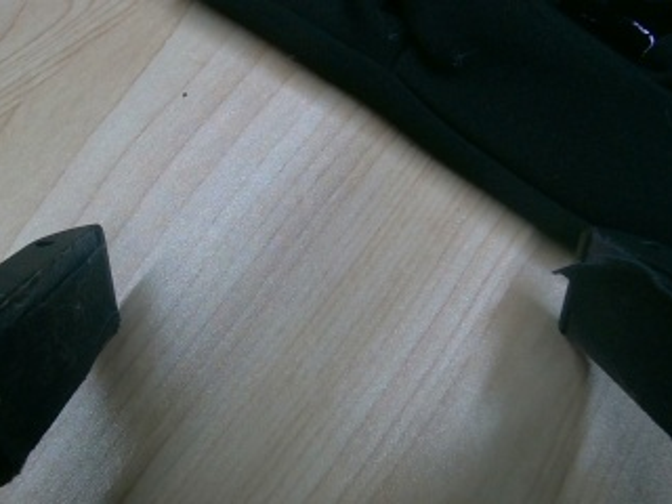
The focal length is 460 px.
* **lens-to-spot at pixel (238, 341) distance:** 9.2 centimeters.
* **camera range to the spot at pixel (311, 469):** 8.4 centimeters.
* **the spot at pixel (423, 353) camera depth:** 9.4 centimeters.
* **distance from camera to the spot at pixel (603, 26):** 11.1 centimeters.
* **camera-to-spot at pixel (526, 32) distance:** 10.4 centimeters.
* **the spot at pixel (446, 22) depth:** 10.6 centimeters.
